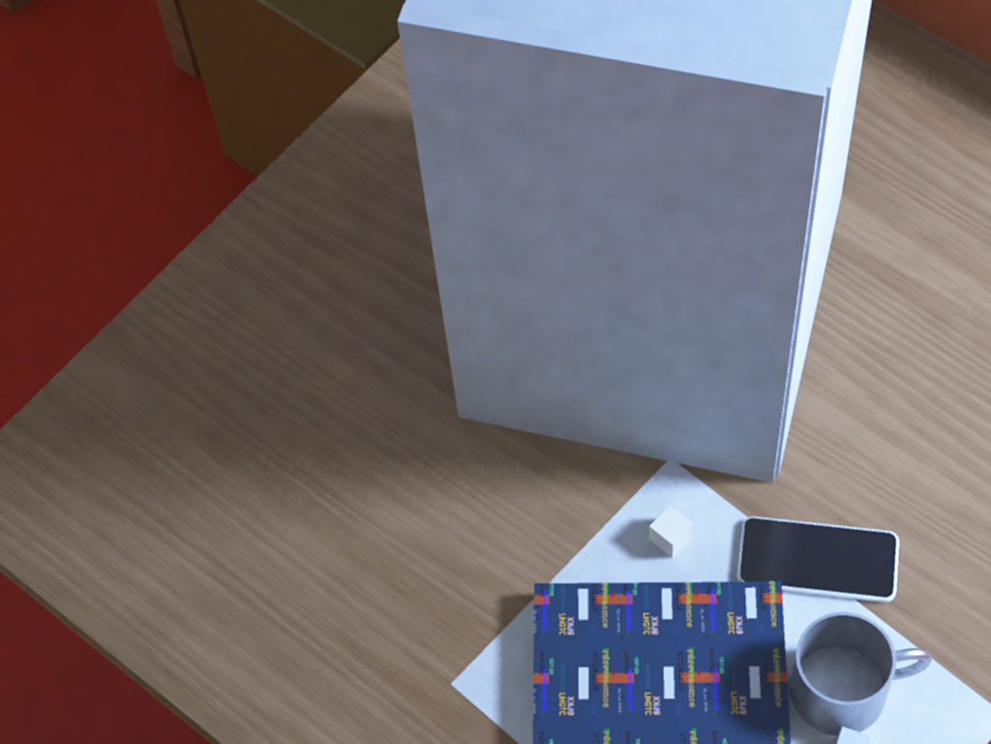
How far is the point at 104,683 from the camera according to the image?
274.6cm

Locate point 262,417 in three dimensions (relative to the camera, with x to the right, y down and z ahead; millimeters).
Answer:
(-231, 45, 2031)

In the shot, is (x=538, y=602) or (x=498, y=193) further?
(x=538, y=602)

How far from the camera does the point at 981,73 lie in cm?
218.8

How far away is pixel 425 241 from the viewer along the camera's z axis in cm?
212.3

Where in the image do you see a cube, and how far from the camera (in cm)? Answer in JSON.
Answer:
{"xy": [671, 531], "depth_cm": 191.2}

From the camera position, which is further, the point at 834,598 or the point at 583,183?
the point at 834,598

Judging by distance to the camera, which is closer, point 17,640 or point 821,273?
point 821,273

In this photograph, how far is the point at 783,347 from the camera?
174.3 cm

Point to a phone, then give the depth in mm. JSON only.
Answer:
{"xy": [820, 558], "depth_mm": 1912}

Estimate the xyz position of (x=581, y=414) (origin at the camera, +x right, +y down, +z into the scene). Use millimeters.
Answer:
(81, 40, 1945)

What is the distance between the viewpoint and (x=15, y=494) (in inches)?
78.92

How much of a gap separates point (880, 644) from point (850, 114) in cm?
49.0

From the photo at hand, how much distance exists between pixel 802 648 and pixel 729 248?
405 millimetres

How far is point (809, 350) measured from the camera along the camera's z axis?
2033mm

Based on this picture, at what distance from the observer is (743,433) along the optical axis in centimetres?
189.3

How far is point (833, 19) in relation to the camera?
1.471 m

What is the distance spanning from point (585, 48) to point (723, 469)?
61.2cm

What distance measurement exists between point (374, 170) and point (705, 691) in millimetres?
680
